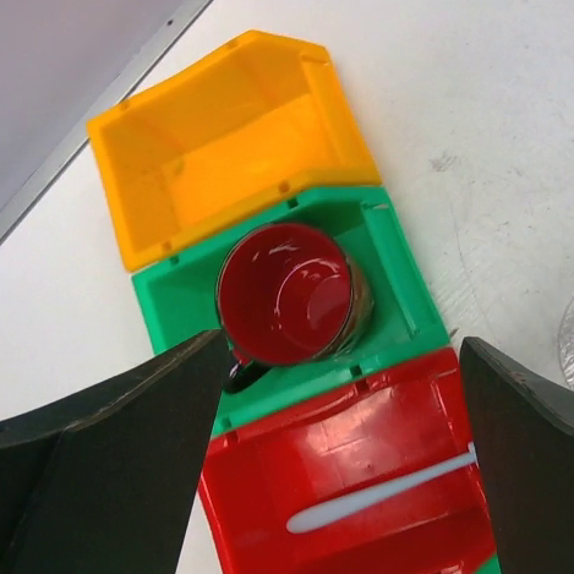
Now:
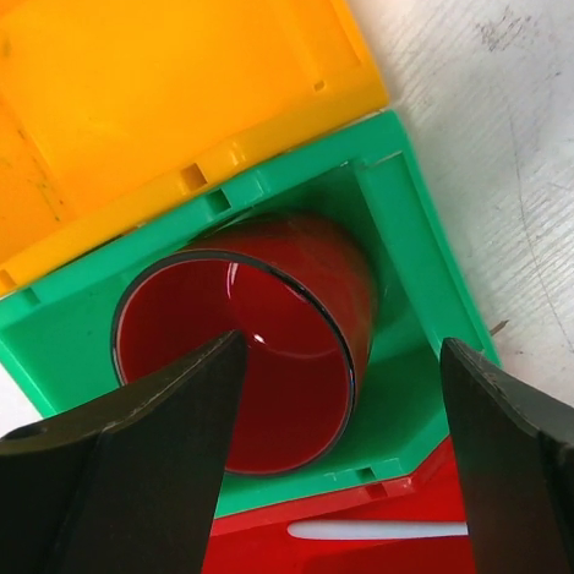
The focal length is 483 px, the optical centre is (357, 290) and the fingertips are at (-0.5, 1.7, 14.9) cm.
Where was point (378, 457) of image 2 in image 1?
[365, 356]
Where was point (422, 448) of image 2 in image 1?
[395, 354]
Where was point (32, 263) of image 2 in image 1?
[184, 237]
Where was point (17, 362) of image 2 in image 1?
[151, 308]
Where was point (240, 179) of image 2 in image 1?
[306, 192]
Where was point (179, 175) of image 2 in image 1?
[277, 187]
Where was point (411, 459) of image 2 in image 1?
[386, 357]
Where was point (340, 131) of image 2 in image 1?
[356, 186]
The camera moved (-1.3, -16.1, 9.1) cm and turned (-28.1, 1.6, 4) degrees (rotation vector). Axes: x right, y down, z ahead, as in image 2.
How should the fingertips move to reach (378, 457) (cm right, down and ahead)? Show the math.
Match in image 1: (365, 356)
Lens distortion: small
Corrected for the turn = (365, 356) rotated by (28.1, -1.6, -4) degrees = (347, 111)
Shift in y = 111 - 457 = -346 px
Pixels from centre = 111 - 290 = -179 px
Depth = (focal length * move down - pixels from centre * move ahead) / shift = (483 * (-16.1) - (-179) * 9.1) / (-346) = (-7776.3 - (-1628.9)) / (-346) = -6147.4 / (-346) = 17.8 cm
Right of the camera = (x - centre x) * depth / focal length = (378 - 357) * 17.8 / 483 = 0.8 cm
Down from the camera = (y - centre y) * depth / focal length = (457 - 290) * 17.8 / 483 = 6.2 cm
From the fingertips = (right, down, depth) - fingertips = (0.8, 6.2, 17.8) - (-0.5, 1.7, 14.9) = (1.3, 4.5, 2.9) cm
Is that point where the fingertips would close? no
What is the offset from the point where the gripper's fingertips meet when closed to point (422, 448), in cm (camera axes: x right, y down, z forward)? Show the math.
Match in image 1: (395, 354)
Lens distortion: small
Corrected for the turn = (395, 354) rotated by (28.1, -1.6, -4) degrees = (379, 107)
Shift in y = 107 - 448 = -341 px
Pixels from centre = 107 - 290 = -183 px
Depth = (focal length * move down - pixels from centre * move ahead) / shift = (483 * (-16.1) - (-183) * 9.1) / (-341) = (-7776.3 - (-1665.3)) / (-341) = -6111 / (-341) = 17.9 cm
Right of the camera = (x - centre x) * depth / focal length = (422 - 357) * 17.9 / 483 = 2.4 cm
Down from the camera = (y - centre y) * depth / focal length = (448 - 290) * 17.9 / 483 = 5.9 cm
From the fingertips = (right, down, depth) - fingertips = (2.4, 5.9, 17.9) - (-0.5, 1.7, 14.9) = (2.9, 4.2, 3.0) cm
Is that point where the fingertips would close? no
